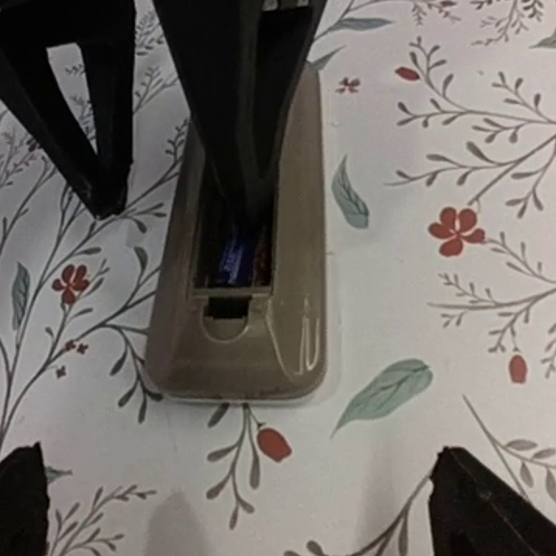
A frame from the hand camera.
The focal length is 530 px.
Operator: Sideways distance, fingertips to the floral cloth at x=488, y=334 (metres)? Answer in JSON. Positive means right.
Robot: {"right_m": 0.070}
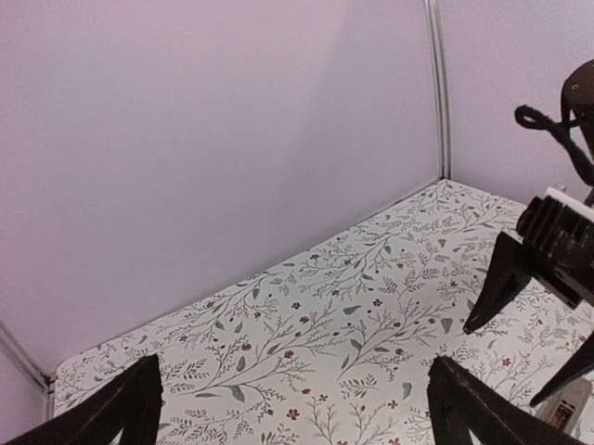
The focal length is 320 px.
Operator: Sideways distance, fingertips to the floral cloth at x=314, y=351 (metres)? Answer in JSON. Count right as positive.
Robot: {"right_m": 0.028}
